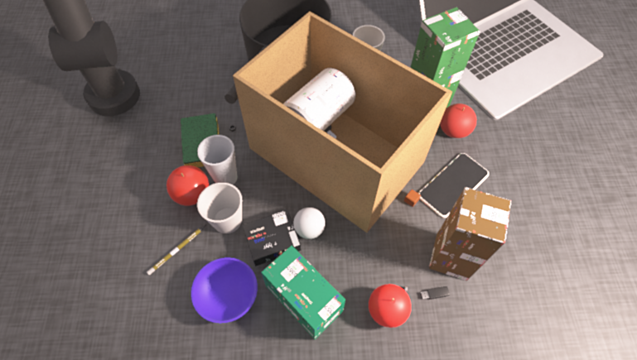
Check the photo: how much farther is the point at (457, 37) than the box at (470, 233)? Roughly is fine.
140 millimeters
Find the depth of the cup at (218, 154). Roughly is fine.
864 millimeters
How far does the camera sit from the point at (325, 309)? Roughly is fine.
692 millimeters
